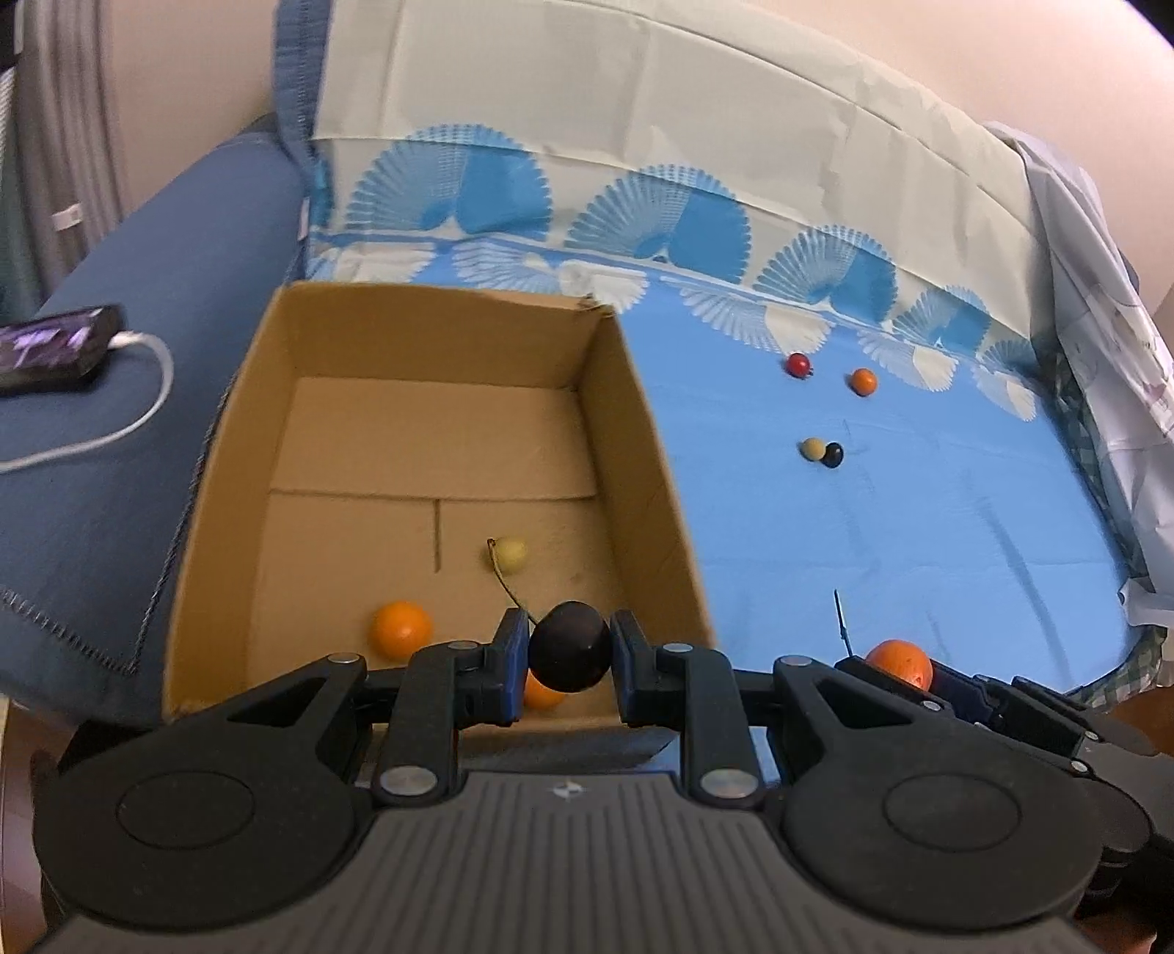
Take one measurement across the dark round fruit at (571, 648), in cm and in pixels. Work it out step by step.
Physical size ~ 2.3 cm
Edges: (539, 681), (603, 618)
Size in the image = sqrt((603 - 539)**2 + (681 - 618)**2) = 90 px
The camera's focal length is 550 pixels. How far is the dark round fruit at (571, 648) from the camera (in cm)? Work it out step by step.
Depth = focal length * physical size / size in the image = 550 * 2.3 / 90 = 14.1 cm
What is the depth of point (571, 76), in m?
0.535
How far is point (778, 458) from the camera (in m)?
0.566
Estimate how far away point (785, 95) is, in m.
0.562
